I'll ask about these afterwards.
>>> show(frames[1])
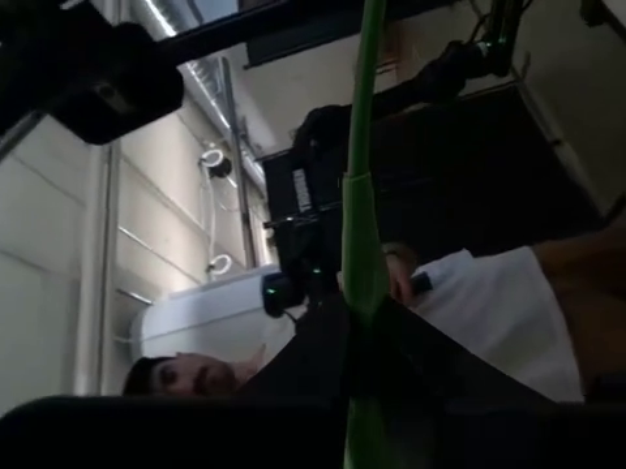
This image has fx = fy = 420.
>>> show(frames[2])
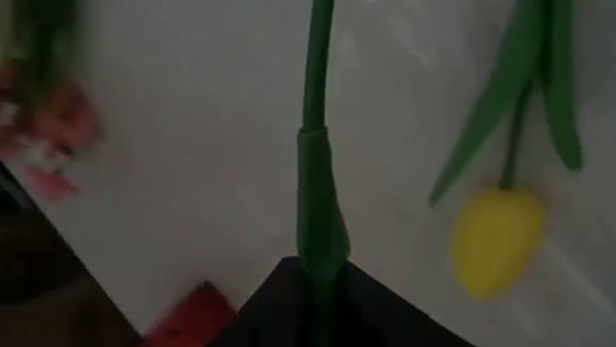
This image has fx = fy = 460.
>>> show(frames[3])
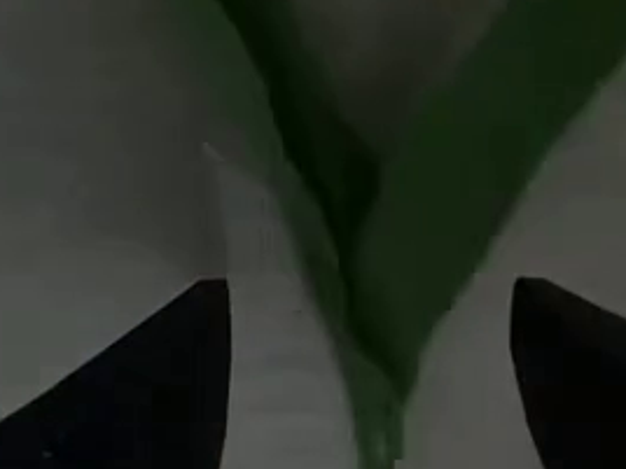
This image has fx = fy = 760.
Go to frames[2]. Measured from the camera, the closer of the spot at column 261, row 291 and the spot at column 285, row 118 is the spot at column 261, row 291.
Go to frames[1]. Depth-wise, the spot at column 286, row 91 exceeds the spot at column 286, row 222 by 308 cm.
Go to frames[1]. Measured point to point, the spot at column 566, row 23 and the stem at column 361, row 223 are 257 cm apart.
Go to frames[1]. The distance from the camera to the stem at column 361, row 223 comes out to 9 cm.
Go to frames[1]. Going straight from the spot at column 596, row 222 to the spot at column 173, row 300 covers 270 cm.
